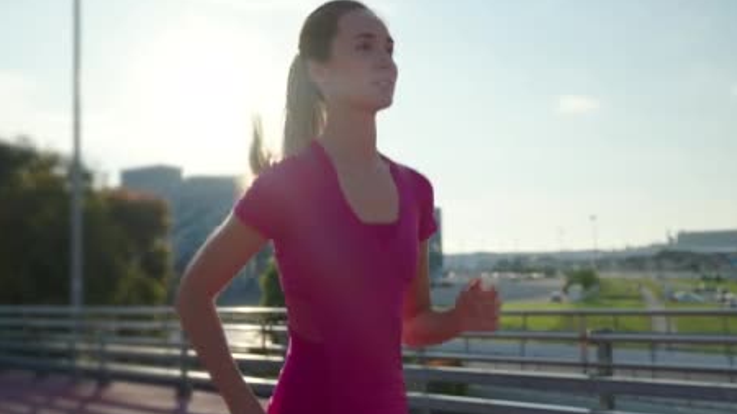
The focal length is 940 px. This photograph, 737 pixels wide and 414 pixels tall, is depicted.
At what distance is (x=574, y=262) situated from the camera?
17.4 m

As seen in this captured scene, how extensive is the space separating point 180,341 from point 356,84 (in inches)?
502

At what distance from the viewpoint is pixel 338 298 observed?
1.75 m

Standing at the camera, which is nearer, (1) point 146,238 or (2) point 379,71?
(2) point 379,71

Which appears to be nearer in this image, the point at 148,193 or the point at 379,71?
the point at 379,71

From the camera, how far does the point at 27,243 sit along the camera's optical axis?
30.4m

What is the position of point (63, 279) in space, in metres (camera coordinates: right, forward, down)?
(-9.70, 30.27, 2.28)

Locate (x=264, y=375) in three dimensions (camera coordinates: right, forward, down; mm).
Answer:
(-1244, 11378, 2019)

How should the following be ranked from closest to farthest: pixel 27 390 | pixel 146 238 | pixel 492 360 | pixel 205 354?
pixel 205 354, pixel 492 360, pixel 27 390, pixel 146 238

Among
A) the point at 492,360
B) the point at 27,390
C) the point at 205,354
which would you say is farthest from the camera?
the point at 27,390

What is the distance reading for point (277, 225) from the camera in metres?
1.77

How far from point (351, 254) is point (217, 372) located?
12.8 inches

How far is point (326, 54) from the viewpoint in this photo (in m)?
1.98

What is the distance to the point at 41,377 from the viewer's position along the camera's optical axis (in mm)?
17633

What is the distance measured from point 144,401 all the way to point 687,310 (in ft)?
27.8

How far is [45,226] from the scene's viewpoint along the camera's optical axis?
30002 mm

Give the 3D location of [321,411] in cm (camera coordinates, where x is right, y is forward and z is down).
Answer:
(-9, 174, 38)

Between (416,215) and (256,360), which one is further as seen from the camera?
(256,360)

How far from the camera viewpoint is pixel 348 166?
192cm

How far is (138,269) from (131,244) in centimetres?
114

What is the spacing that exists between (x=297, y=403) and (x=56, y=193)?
3135 centimetres

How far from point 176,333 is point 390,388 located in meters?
13.6

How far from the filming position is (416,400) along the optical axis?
1011 centimetres
